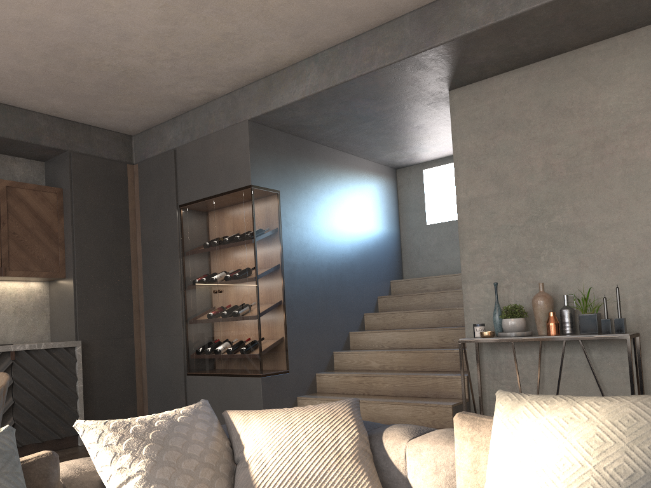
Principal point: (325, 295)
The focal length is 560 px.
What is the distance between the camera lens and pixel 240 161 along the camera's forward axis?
4845 millimetres

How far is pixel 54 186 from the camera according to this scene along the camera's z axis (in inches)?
216

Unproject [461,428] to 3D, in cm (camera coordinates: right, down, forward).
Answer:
(41, 40, 168)

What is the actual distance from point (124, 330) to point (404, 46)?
372cm

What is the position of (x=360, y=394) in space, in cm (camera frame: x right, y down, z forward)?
(31, 87, 492)

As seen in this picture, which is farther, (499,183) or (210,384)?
(210,384)

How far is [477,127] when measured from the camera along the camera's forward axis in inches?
168

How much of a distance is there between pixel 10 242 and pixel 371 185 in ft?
11.8

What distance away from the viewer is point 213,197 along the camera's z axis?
508 cm

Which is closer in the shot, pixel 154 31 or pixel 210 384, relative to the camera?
pixel 154 31

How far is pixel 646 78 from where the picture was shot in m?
3.57

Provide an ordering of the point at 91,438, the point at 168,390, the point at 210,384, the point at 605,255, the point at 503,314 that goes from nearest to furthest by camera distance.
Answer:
the point at 91,438 < the point at 605,255 < the point at 503,314 < the point at 210,384 < the point at 168,390

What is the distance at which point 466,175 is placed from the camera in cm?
433

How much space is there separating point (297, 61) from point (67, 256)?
282 cm

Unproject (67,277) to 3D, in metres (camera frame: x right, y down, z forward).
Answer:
(-2.45, -0.17, 5.33)

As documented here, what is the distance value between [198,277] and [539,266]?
2966 mm

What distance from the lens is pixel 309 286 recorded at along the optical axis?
526cm

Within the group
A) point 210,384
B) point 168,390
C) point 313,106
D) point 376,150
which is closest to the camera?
point 313,106

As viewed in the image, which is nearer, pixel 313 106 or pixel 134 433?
pixel 134 433

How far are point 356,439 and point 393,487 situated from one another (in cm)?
20

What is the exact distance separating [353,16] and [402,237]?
314cm

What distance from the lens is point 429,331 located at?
16.8 feet

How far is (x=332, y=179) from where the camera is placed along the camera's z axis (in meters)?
5.66
